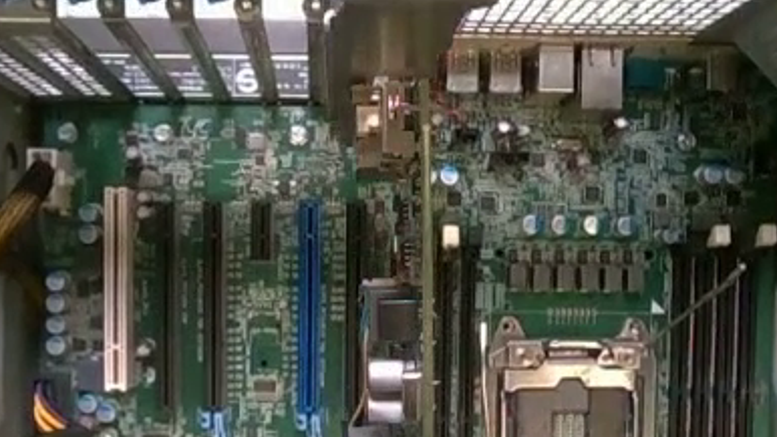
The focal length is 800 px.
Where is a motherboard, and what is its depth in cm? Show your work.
Position in the image: (236, 256)
Endpoints: (43, 342), (769, 357)
Span in the image = √((769 - 43)² + (357 - 342)²) = 726 px
Physical span ≈ 31.7 cm
Depth = focal length · physical span / span in the image = 800 · 31.7 / 726 = 34.9 cm
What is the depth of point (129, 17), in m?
0.23
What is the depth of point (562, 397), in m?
0.35
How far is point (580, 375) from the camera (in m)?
0.35
